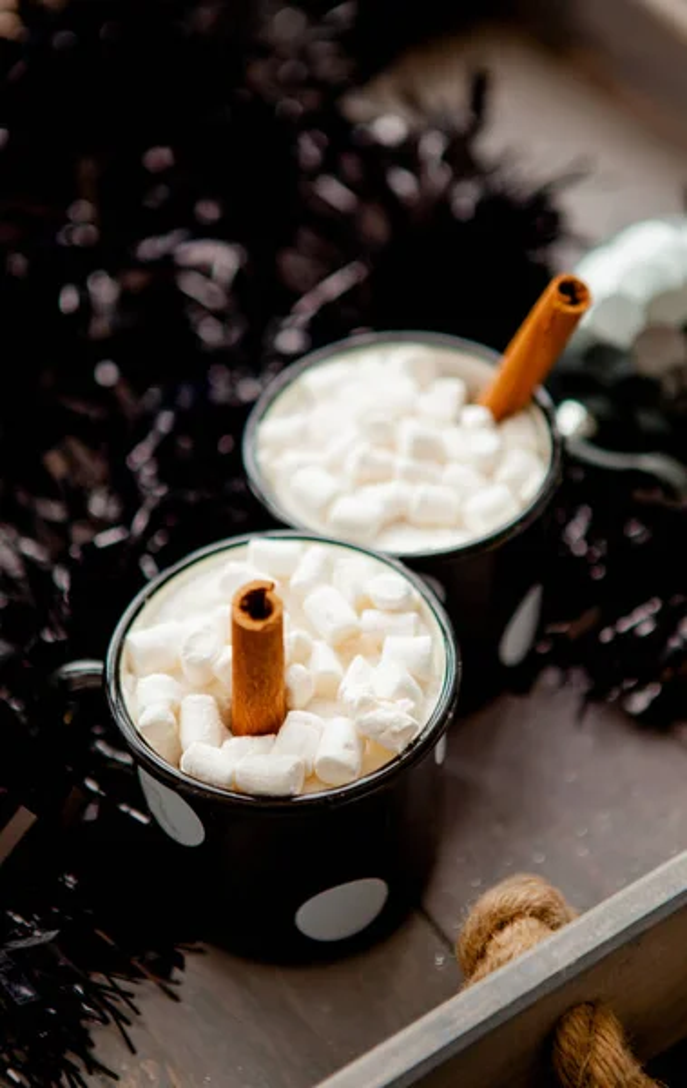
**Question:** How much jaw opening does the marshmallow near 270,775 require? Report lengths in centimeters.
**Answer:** approximately 1.0 centimeters

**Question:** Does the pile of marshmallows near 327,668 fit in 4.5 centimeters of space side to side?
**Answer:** no

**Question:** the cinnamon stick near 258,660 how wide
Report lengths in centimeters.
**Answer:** approximately 1.2 centimeters

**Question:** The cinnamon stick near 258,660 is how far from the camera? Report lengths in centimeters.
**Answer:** approximately 44.6 centimeters

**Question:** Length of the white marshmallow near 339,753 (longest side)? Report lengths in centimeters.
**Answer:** approximately 1.5 centimeters

